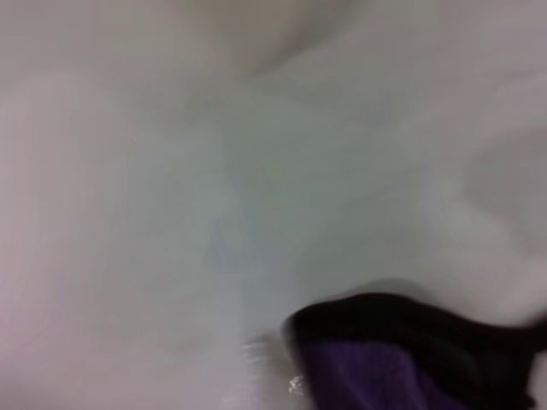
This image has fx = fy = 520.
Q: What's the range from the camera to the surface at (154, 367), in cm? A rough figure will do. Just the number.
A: 24
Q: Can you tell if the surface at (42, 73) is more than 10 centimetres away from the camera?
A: Yep.
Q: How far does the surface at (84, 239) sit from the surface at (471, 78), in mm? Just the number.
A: 187
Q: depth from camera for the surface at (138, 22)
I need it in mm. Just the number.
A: 220
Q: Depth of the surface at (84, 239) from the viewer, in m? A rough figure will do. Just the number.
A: 0.24
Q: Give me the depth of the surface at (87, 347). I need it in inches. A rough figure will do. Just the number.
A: 10
